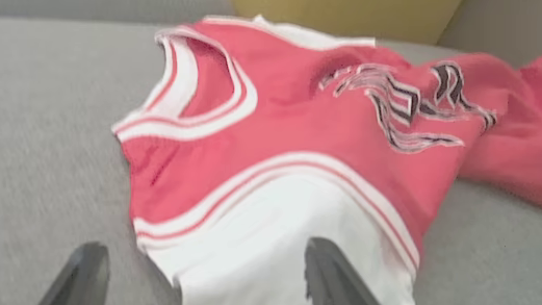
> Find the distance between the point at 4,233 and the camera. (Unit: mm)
184
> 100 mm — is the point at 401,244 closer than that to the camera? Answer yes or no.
No.
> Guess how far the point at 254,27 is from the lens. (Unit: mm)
436
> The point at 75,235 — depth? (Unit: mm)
196
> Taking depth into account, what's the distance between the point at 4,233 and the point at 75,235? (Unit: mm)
27
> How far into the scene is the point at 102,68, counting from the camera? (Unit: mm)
315
